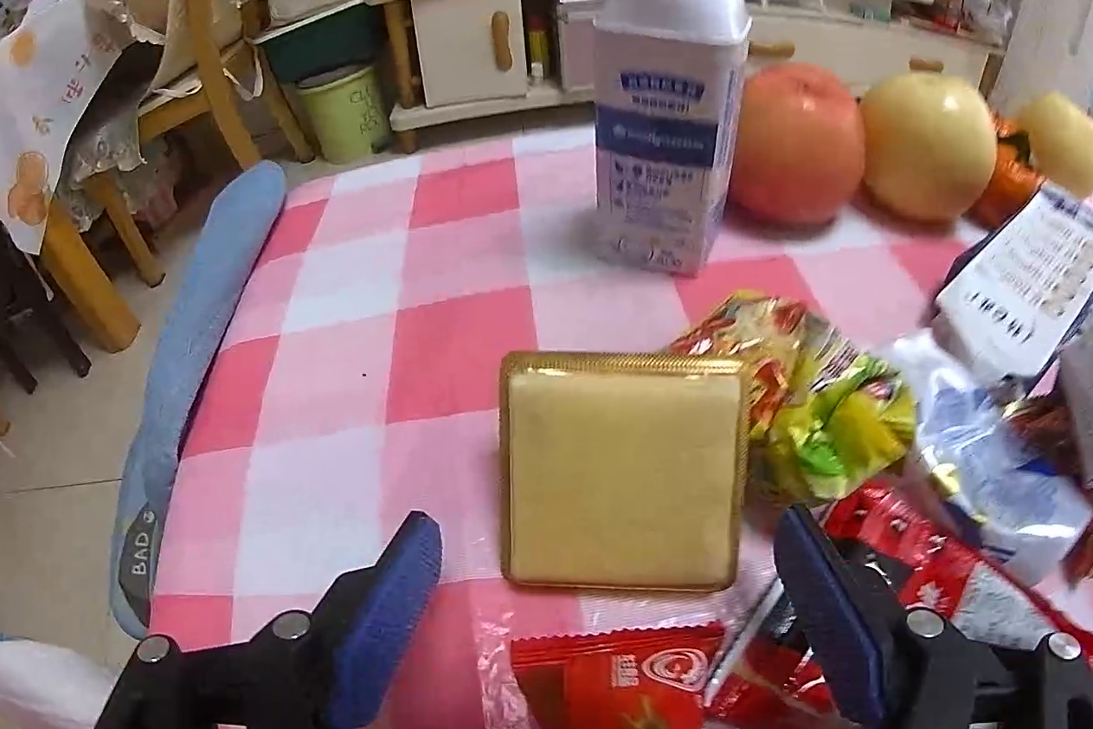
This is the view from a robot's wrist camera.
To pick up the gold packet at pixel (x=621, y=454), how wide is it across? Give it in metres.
Around 0.059 meters.

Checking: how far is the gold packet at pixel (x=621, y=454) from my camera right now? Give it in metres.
Around 0.124 meters.

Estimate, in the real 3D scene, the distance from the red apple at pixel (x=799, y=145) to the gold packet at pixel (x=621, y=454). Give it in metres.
Around 0.152 meters.

